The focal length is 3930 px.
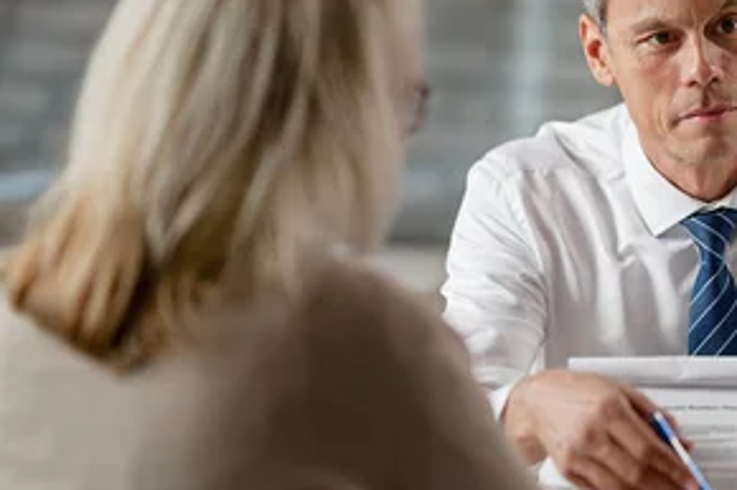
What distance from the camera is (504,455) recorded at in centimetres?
256

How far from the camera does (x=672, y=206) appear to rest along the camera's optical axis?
434 centimetres

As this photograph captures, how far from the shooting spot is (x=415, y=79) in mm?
2771

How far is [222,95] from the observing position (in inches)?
101

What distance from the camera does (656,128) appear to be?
427 cm

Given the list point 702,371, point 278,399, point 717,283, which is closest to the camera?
point 278,399

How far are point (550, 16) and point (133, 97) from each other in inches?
302

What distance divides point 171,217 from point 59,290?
0.33ft

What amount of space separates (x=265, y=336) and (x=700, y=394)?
101 centimetres

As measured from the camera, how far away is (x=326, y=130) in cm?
259

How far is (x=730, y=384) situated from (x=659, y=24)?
0.82m

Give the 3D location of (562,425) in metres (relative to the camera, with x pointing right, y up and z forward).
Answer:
(0.17, -0.15, 3.35)

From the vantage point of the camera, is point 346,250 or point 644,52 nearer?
point 346,250

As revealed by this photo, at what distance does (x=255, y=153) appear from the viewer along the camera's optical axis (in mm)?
2571

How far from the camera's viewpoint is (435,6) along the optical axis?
34.3 feet

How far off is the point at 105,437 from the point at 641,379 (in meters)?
1.04

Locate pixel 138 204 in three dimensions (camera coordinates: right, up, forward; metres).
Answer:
(-0.15, 0.03, 2.57)

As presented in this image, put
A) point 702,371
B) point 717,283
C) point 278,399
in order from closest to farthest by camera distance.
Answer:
point 278,399 < point 702,371 < point 717,283

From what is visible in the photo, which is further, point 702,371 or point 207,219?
point 702,371

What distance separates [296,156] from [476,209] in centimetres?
186

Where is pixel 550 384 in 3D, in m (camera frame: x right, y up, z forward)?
(0.16, -0.12, 3.46)

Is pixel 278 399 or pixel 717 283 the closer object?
pixel 278 399

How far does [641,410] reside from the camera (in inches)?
132
